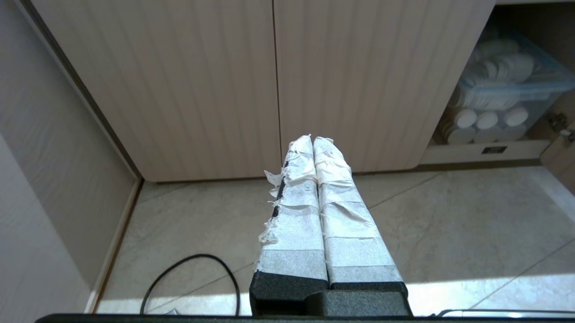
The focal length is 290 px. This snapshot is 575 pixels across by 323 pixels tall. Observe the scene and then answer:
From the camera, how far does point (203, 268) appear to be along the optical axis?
78.5cm

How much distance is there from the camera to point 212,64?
61.9 centimetres

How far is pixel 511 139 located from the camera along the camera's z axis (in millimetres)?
930

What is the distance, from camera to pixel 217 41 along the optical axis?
0.580m

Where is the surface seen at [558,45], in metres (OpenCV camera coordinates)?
(0.789, -0.354, 0.853)

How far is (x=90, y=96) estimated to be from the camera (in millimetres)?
715

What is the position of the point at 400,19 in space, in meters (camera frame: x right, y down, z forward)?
(0.218, -0.286, 0.567)

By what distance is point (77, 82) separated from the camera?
67.7 centimetres

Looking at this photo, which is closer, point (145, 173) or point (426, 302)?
point (426, 302)

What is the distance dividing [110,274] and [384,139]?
32.82 inches

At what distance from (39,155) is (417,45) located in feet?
2.662

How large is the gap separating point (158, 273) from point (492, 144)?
1.046m

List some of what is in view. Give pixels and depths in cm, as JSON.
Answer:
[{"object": "floor tiles", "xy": [448, 224], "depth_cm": 85.7}]

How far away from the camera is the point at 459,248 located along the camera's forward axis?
80.5 cm

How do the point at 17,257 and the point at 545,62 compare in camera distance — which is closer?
the point at 17,257

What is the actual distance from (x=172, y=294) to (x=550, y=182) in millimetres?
1193

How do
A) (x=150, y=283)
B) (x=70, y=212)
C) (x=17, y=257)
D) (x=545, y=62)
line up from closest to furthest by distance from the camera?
(x=17, y=257) → (x=70, y=212) → (x=150, y=283) → (x=545, y=62)

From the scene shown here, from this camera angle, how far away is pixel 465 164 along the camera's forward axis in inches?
39.32
